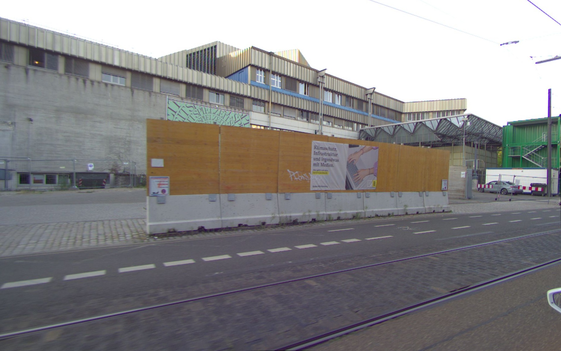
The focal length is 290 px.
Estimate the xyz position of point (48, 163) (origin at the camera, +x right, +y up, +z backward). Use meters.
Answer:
(-17.99, 1.08, -22.15)

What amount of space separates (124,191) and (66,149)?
9337mm

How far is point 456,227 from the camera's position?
30.1ft

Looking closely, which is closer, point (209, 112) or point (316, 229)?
point (316, 229)

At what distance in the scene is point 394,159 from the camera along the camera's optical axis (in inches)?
497

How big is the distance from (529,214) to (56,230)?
1788 centimetres

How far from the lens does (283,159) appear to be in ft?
32.0

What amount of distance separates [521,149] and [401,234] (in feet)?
131

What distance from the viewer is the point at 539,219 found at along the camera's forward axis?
1130 cm

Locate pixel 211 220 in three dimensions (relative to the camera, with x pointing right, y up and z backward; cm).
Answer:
(-208, -120, -837)

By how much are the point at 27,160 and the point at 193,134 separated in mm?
20906

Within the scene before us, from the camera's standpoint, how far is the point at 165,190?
794cm

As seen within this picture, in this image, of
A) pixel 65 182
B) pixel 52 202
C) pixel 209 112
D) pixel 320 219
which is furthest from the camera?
pixel 209 112

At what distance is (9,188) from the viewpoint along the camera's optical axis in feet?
57.6

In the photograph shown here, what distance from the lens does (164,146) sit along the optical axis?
793cm

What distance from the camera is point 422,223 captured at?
9.79 meters

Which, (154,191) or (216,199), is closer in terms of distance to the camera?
(154,191)

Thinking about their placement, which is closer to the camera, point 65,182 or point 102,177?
point 65,182

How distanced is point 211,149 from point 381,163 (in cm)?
730

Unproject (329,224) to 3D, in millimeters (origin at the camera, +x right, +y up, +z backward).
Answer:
(1590, -1512, -9731)

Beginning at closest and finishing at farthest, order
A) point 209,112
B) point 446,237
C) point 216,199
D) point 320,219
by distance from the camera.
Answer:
1. point 446,237
2. point 216,199
3. point 320,219
4. point 209,112

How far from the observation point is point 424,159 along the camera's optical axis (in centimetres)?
1379

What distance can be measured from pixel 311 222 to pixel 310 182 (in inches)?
54.5
